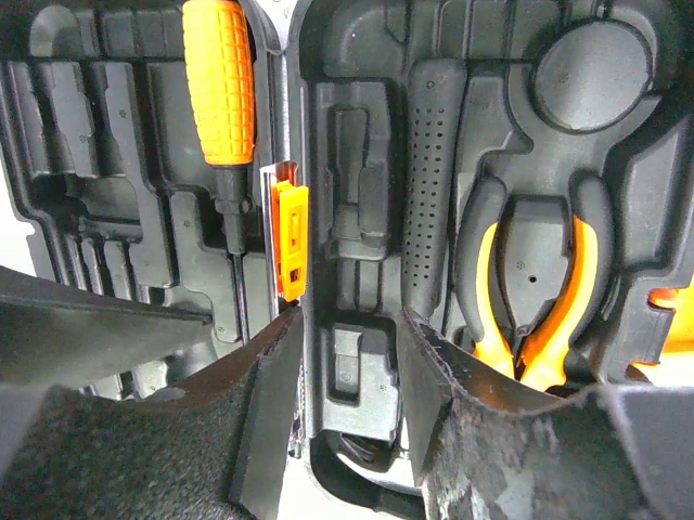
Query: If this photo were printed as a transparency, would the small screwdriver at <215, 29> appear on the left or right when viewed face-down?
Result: right
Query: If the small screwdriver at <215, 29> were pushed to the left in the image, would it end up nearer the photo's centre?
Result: no
